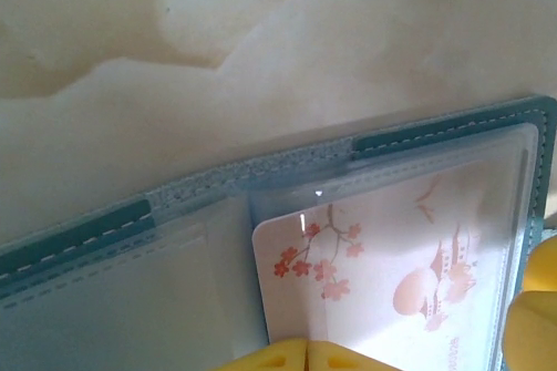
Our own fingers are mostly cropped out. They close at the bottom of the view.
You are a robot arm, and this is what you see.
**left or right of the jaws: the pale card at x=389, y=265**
right

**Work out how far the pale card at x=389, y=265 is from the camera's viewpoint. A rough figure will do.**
approximately 10 centimeters

